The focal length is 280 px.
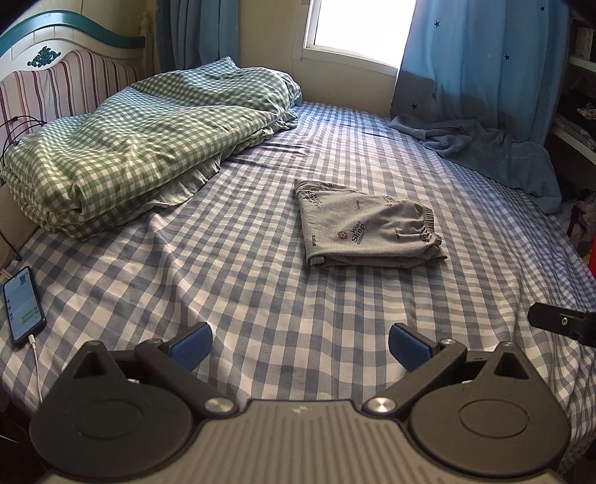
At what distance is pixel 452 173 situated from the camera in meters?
0.860

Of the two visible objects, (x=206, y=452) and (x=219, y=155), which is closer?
(x=206, y=452)

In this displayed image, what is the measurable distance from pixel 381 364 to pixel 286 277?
18.9 centimetres

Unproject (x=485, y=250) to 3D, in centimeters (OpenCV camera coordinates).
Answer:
(44.2, -1.7, 55.5)

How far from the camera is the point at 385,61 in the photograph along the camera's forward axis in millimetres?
1113

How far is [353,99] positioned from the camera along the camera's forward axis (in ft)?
4.033

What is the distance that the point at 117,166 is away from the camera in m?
0.384

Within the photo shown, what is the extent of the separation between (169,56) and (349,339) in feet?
4.880

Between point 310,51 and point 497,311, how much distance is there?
4.405ft

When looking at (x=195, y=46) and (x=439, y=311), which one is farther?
(x=195, y=46)

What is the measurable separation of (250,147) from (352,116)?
25.63 inches

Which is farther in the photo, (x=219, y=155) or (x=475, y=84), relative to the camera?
(x=475, y=84)

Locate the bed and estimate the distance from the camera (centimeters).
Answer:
[261, 298], 38.5 centimeters

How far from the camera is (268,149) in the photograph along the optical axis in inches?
29.51

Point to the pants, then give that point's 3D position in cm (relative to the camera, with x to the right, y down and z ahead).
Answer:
(363, 233), at (11.3, -4.4, 48.4)

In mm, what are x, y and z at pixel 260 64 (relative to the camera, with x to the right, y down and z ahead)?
(-204, -990, 1153)

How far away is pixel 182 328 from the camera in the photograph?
12.78 inches

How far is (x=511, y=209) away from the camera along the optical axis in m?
0.767

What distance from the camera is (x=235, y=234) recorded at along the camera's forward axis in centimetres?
47.5
